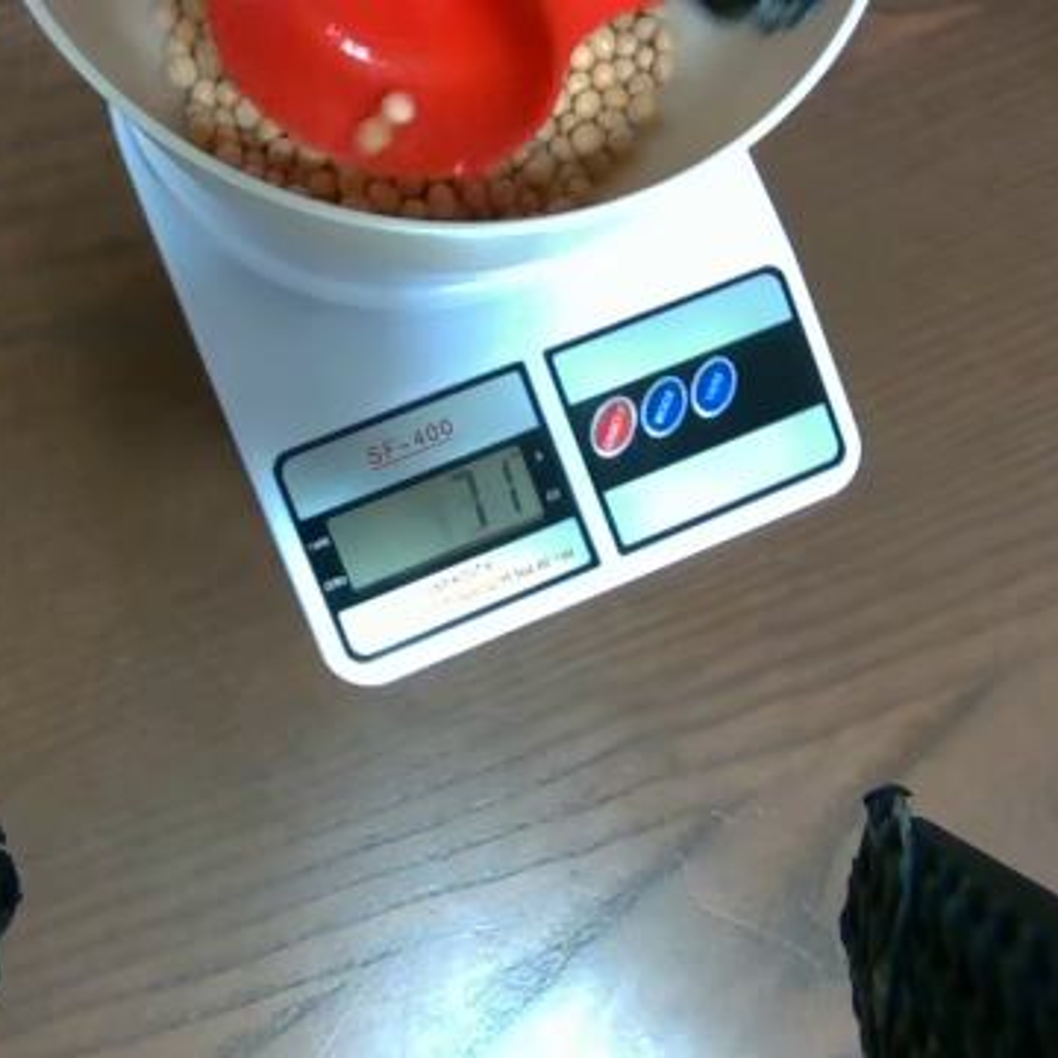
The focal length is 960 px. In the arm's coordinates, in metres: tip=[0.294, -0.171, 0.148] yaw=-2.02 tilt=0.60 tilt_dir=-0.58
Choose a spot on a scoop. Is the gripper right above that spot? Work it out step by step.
Scoop: at (321, 57)
Where the gripper would land: (376, 738)
Gap right in the picture ≈ -0.017 m
Gap up in the picture ≈ 0.146 m
Picture right, in the arm's axes = (cos(yaw), sin(yaw)) = (cos(-2.02), sin(-2.02)) = (-0.434, -0.901)
Picture up, in the arm's axes = (-sin(yaw), cos(yaw)) = (0.901, -0.434)
Move = gap right × picture right + gap up × picture up = -0.017 × (-0.434, -0.901) + 0.146 × (0.901, -0.434) = (0.139, -0.048) m
Goal = tip + move = (0.294, -0.171) + (0.139, -0.048) = (0.433, -0.219) m
Length of the move = √(0.139² + (-0.048)²) = 0.147 m
Lined up (within 0.02 m)? 0.147 ≥ 0.02, so no
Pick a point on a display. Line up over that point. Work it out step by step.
Display: at (459, 509)
Where the gripper would land: (376, 738)
Gap right in the picture ≈ 0.019 m
Gap up in the picture ≈ 0.059 m
Picture right, in the arm's axes = (cos(yaw), sin(yaw)) = (cos(-2.02), sin(-2.02)) = (-0.434, -0.901)
Picture up, in the arm's axes = (-sin(yaw), cos(yaw)) = (0.901, -0.434)
Move = gap right × picture right + gap up × picture up = 0.019 × (-0.434, -0.901) + 0.059 × (0.901, -0.434) = (0.045, -0.043) m
Goal = tip + move = (0.294, -0.171) + (0.045, -0.043) = (0.339, -0.214) m
Length of the move = √(0.045² + (-0.043)²) = 0.062 m
Already lined up (within 0.02 m)? 0.062 ≥ 0.02, so no
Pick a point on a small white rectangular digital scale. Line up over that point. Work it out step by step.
Small white rectangular digital scale: at (518, 436)
Where the gripper would land: (376, 738)
Gap right in the picture ≈ 0.033 m
Gap up in the picture ≈ 0.078 m
Picture right, in the arm's axes = (cos(yaw), sin(yaw)) = (cos(-2.02), sin(-2.02)) = (-0.434, -0.901)
Picture up, in the arm's axes = (-sin(yaw), cos(yaw)) = (0.901, -0.434)
Move = gap right × picture right + gap up × picture up = 0.033 × (-0.434, -0.901) + 0.078 × (0.901, -0.434) = (0.056, -0.064) m
Goal = tip + move = (0.294, -0.171) + (0.056, -0.064) = (0.350, -0.235) m
Length of the move = √(0.056² + (-0.064)²) = 0.085 m
Already lined up (within 0.02 m)? 0.085 ≥ 0.02, so no
